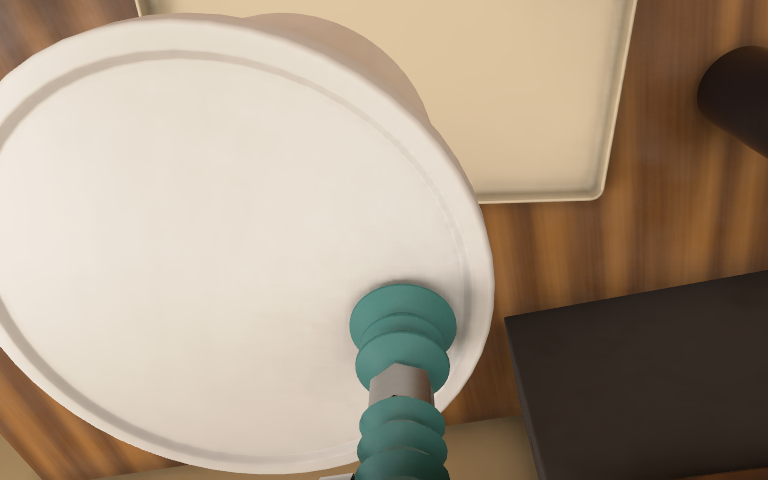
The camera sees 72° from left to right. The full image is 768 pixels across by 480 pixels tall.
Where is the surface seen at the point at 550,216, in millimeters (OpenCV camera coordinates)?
(144, -20, 460)

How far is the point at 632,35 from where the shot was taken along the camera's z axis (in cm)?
38.4

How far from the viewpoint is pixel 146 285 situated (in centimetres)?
12.4

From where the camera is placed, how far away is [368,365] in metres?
0.110

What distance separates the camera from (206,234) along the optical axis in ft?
0.381

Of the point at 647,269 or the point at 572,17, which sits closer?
the point at 572,17

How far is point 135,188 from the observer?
0.365 feet

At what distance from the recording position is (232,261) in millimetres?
119

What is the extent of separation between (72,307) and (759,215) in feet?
1.687

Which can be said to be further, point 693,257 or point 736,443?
point 693,257

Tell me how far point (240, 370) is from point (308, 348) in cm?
2.0

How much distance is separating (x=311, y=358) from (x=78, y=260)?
59 mm

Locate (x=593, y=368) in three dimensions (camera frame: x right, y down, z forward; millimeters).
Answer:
(172, 106, 436)

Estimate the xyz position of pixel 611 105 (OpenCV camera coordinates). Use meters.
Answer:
(0.170, -0.101, 0.397)

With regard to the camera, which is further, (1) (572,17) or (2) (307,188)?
(1) (572,17)

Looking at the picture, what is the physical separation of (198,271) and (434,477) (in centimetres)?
6.9

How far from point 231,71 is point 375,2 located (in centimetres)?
31.0

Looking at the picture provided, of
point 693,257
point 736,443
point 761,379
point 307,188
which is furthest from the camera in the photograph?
point 693,257

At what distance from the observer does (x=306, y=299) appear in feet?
0.406

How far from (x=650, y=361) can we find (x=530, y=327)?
4.12 inches

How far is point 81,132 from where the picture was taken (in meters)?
0.105

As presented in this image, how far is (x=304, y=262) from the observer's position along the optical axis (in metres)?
0.119

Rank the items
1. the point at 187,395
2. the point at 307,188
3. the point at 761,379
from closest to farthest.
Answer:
1. the point at 307,188
2. the point at 187,395
3. the point at 761,379
